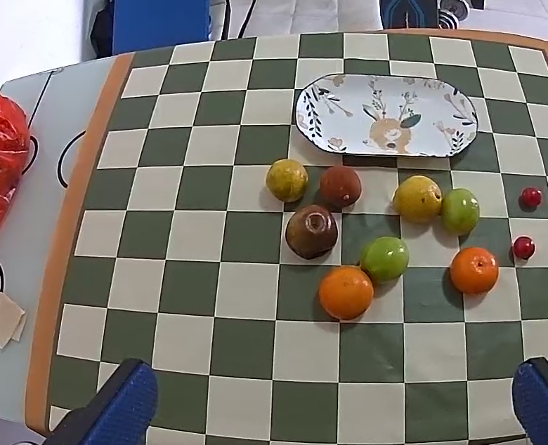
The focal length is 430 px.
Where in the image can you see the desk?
(219, 362)

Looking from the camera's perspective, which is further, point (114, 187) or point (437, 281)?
point (114, 187)

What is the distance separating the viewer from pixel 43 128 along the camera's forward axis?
745 millimetres

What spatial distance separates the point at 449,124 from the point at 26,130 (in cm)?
74.8

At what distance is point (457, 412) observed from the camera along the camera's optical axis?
451 millimetres

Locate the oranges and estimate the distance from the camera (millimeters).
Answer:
[346,293], 492 millimeters

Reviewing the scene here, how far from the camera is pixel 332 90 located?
26.12 inches

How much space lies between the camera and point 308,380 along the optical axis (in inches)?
19.52

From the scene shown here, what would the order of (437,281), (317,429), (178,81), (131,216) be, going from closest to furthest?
(317,429), (437,281), (131,216), (178,81)

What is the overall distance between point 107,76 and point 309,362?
0.65 metres

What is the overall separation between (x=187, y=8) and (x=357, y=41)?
634mm

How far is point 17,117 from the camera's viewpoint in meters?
0.69

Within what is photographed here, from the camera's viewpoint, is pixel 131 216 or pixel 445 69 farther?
pixel 445 69

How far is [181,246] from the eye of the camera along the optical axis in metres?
0.60

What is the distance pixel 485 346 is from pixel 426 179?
0.23 m

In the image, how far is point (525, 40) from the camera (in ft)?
2.29

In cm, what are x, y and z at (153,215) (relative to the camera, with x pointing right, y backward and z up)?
(-17.9, -62.2, 1.0)

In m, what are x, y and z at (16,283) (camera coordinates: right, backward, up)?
(-0.423, -0.607, -0.095)

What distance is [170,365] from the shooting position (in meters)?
0.53
